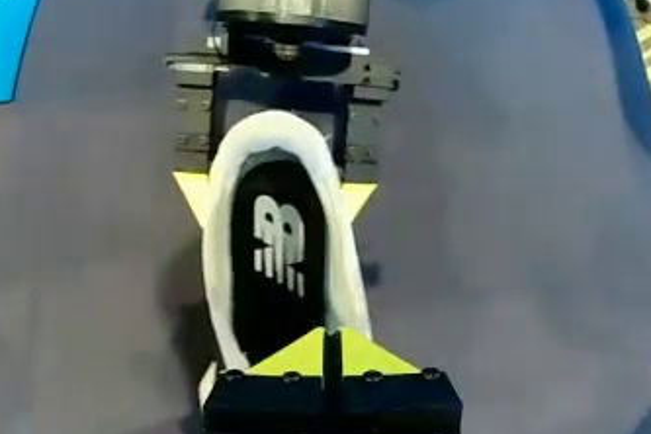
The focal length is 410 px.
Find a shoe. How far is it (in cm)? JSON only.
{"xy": [284, 278], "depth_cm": 23.9}
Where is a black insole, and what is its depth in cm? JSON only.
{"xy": [280, 216], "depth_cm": 24.3}
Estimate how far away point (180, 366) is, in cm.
25.4
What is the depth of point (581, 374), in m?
0.294
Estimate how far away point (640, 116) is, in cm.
35.6
